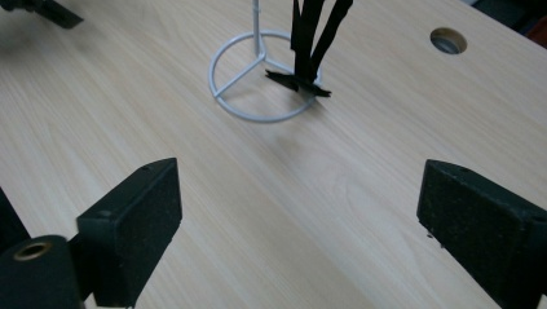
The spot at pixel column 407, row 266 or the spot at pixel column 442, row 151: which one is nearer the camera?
the spot at pixel column 407, row 266
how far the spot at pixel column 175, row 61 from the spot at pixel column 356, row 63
23.0 centimeters
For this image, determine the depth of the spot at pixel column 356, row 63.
35.9 centimeters
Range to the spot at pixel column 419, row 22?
39.3 centimeters
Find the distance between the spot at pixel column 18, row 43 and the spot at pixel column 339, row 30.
41.8 centimeters
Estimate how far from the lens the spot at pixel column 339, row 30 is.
38.3 centimeters
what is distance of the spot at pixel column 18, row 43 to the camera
35.6 centimeters
